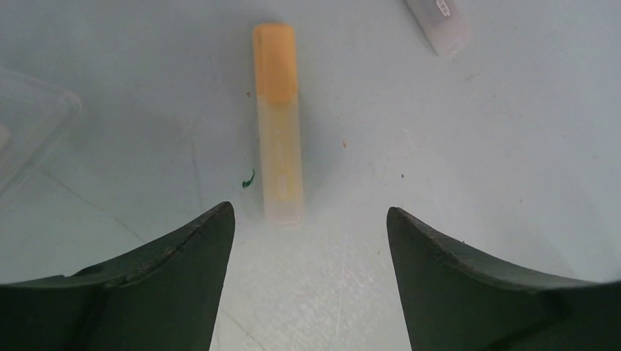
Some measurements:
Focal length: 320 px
Tell me the gap between the fingertips and the pale yellow marker at (x=272, y=36). Roughly is fine.
10 centimetres
How far do I need to slide sideways to line up with the pink marker at (x=443, y=23)? Roughly is fine.
8 centimetres right
how far in front of the tool tip is the pink marker at (x=443, y=23), along the approach
Roughly is fine.
11 centimetres
